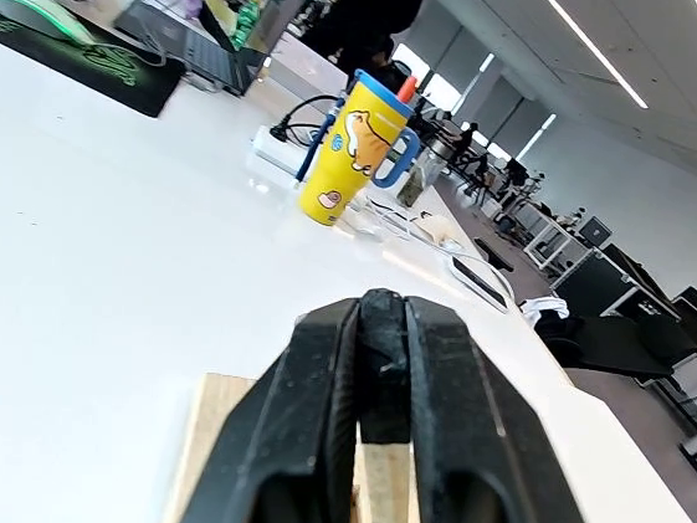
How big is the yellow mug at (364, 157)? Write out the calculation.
True size ≈ 20.4 cm
Endpoints: (332, 224), (395, 96)
Size in pixels = √((395 − 332)² + (224 − 96)²) = 143 px
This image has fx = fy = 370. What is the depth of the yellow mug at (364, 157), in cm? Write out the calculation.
Depth = focal length × true size ÷ size in pixels = 370 × 20.4 ÷ 143 = 52.8 cm
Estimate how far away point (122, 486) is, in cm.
18.6
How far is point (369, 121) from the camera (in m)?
0.505
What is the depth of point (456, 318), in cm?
7.9
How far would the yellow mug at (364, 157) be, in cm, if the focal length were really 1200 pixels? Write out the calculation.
Depth = focal length × true size ÷ size in pixels = 1200 × 20.4 ÷ 143 = 171.2 cm
